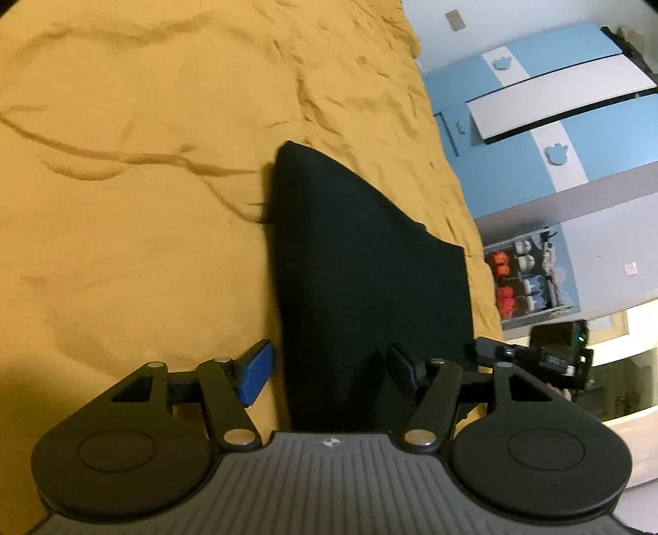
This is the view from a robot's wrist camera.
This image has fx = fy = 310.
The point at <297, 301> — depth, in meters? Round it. 0.15
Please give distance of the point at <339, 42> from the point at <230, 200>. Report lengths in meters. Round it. 0.32
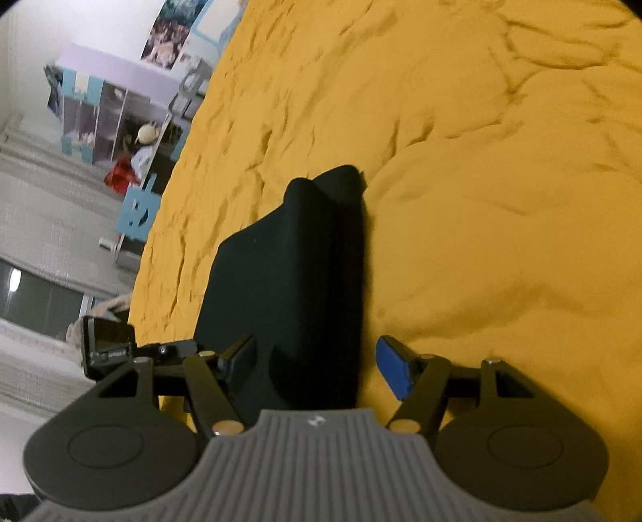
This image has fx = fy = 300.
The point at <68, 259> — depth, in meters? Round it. 2.14
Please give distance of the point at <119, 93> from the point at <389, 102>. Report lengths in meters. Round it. 2.48
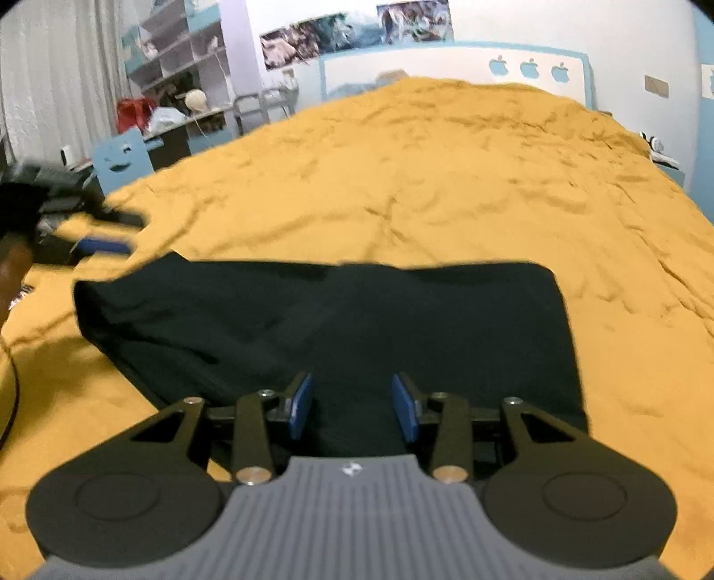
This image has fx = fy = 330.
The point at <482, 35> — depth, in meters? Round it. 1.25
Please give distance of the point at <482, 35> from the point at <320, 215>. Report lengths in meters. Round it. 1.68
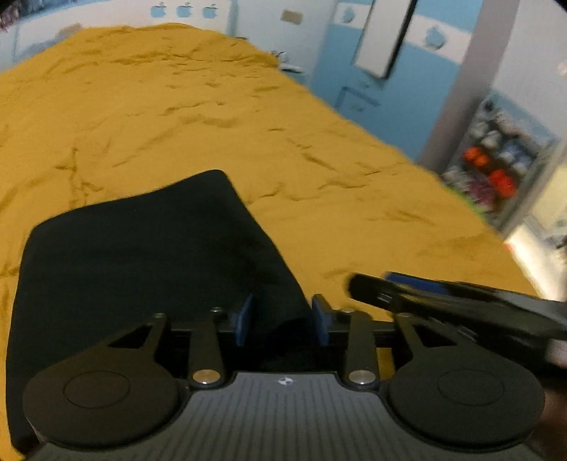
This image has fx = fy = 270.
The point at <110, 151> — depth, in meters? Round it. 0.33
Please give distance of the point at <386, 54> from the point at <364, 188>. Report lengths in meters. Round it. 1.37
